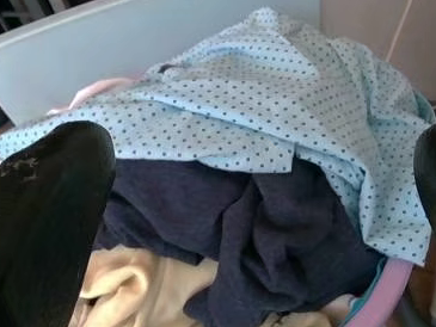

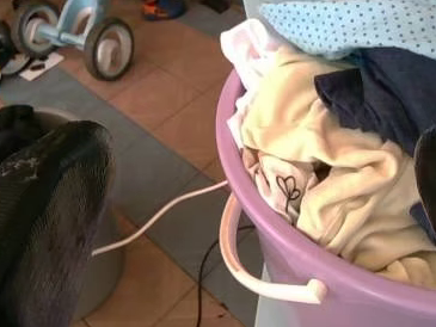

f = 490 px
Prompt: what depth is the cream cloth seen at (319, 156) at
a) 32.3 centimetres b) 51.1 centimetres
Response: a

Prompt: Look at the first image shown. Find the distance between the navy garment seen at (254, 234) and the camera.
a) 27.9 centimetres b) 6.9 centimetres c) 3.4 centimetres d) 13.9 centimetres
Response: a

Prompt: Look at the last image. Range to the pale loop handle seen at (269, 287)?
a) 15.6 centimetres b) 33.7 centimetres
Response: b

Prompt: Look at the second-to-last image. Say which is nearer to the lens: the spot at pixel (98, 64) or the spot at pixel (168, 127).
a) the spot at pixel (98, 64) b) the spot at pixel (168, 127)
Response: b

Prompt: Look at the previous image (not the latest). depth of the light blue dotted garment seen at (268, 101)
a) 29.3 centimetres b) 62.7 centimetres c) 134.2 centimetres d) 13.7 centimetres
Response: a

